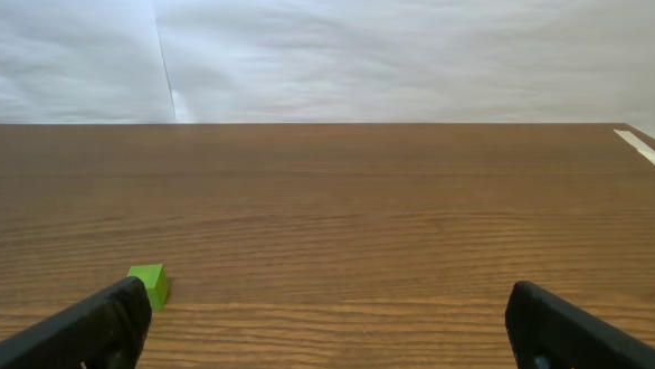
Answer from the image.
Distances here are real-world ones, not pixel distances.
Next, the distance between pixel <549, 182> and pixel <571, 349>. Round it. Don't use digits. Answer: Nineteen inches.
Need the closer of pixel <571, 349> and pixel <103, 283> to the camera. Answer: Pixel <571, 349>.
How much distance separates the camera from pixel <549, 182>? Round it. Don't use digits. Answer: Nineteen inches.
